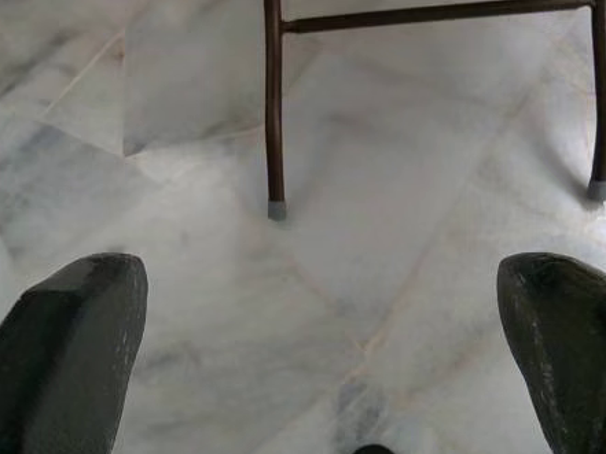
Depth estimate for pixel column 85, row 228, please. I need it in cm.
79.6 centimetres
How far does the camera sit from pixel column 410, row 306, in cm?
69.3 centimetres
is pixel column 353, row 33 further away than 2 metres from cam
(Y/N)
N
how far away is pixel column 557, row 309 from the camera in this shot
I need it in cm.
8.3 centimetres
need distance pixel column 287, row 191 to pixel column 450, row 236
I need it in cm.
22.5 centimetres
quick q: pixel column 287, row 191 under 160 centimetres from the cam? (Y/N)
Y
